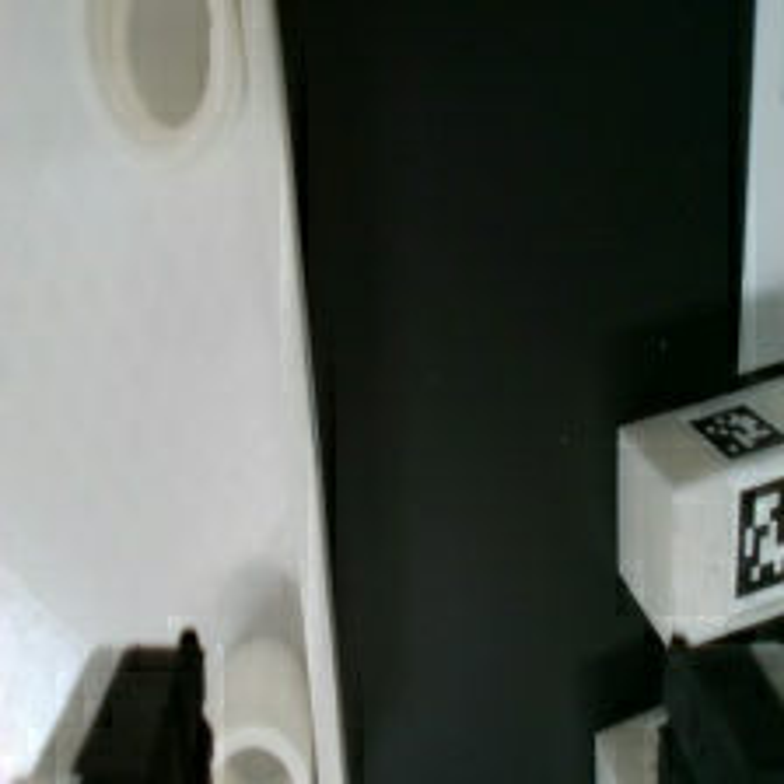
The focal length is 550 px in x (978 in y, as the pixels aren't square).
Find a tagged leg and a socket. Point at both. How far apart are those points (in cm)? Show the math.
Tagged leg: at (701, 491), depth ≈ 15.4 cm
Socket: at (166, 64), depth ≈ 13.9 cm
Difference in the image plane ≈ 15.5 cm
Depth difference = 15.4 - 13.9 = 1.5 cm
Straight-line distance = √(difference in the image plane² + depth difference²) = √(15.5² + 1.5²) = 15.6 cm
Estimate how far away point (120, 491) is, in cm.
15.7
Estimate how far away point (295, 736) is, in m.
0.156
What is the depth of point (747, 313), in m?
0.180
